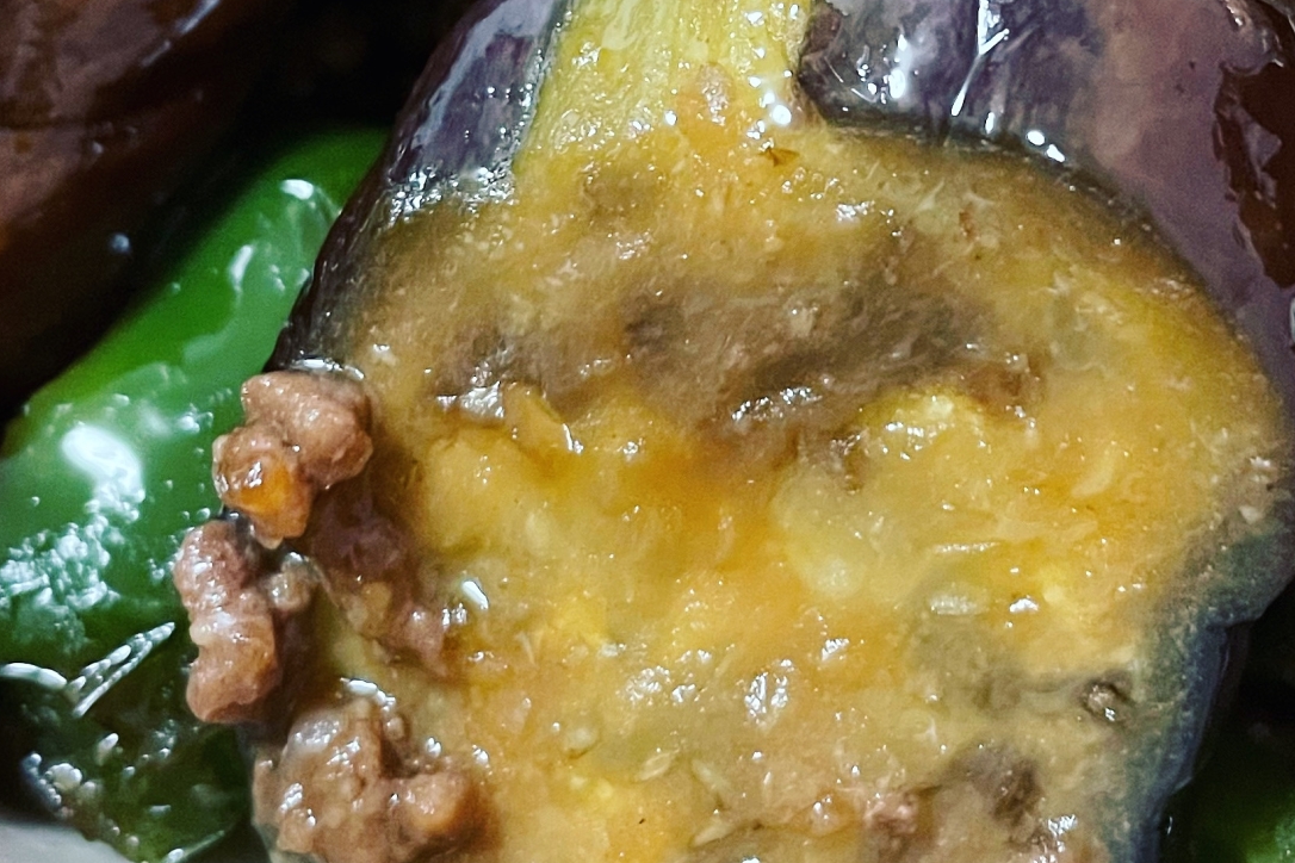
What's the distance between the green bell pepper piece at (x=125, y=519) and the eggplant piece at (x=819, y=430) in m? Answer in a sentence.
The estimated distance from the eggplant piece at (x=819, y=430) to the green bell pepper piece at (x=125, y=519) is 0.033 m.
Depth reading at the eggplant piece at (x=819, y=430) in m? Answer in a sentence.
The eggplant piece at (x=819, y=430) sits 0.122 m from the camera.
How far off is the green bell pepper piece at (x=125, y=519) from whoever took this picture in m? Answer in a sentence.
The image puts the green bell pepper piece at (x=125, y=519) at a depth of 0.133 m.
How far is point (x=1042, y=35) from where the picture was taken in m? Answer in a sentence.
Seen from the camera, point (x=1042, y=35) lies at a depth of 0.114 m.
